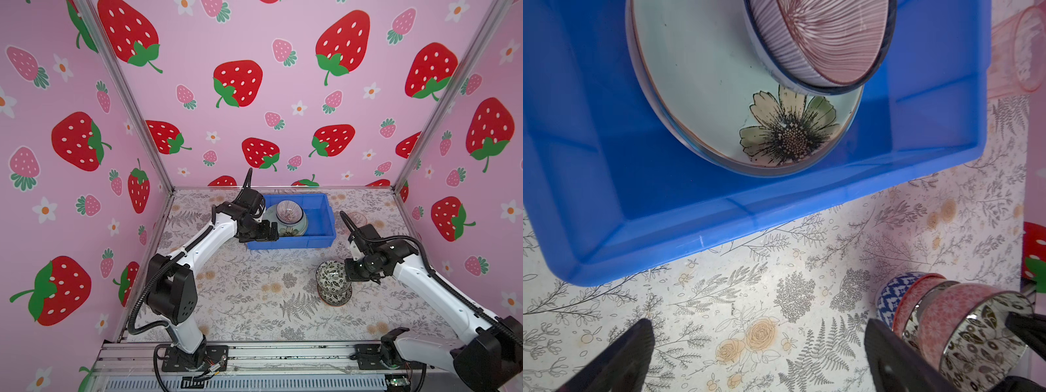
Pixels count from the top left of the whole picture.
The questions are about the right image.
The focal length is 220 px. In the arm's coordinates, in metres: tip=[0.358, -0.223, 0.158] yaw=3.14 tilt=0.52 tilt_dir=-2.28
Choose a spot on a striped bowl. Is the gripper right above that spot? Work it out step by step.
Striped bowl: at (823, 41)
Going straight down, the gripper lands at: (709, 245)
Error right in the image ≈ 0.080 m
Error up in the image ≈ 0.165 m
Image right, in the arm's axes = (cos(yaw), sin(yaw)) = (cos(3.14), sin(3.14)) = (-1.000, 0.002)
Image up, in the arm's axes = (-sin(yaw), cos(yaw)) = (-0.002, -1.000)
Move = error right × image right + error up × image up = 0.080 × (-1.000, 0.002) + 0.165 × (-0.002, -1.000) = (-0.080, -0.165) m
Goal = tip + move = (0.358, -0.223) + (-0.080, -0.165) = (0.278, -0.388) m
Distance to move = √((-0.080)² + (-0.165)²) = 0.183 m
Lined up (within 0.02 m)? 0.183 ≥ 0.02, so no
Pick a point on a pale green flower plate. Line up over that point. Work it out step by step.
Pale green flower plate: at (714, 85)
Going straight down, the gripper lands at: (709, 245)
Error right in the image ≈ 0.001 m
Error up in the image ≈ 0.137 m
Image right, in the arm's axes = (cos(yaw), sin(yaw)) = (cos(3.14), sin(3.14)) = (-1.000, 0.002)
Image up, in the arm's axes = (-sin(yaw), cos(yaw)) = (-0.002, -1.000)
Move = error right × image right + error up × image up = 0.001 × (-1.000, 0.002) + 0.137 × (-0.002, -1.000) = (-0.001, -0.137) m
Goal = tip + move = (0.358, -0.223) + (-0.001, -0.137) = (0.357, -0.360) m
Distance to move = √((-0.001)² + (-0.137)²) = 0.137 m
Lined up before moving (within 0.02 m)? 0.137 ≥ 0.02, so no
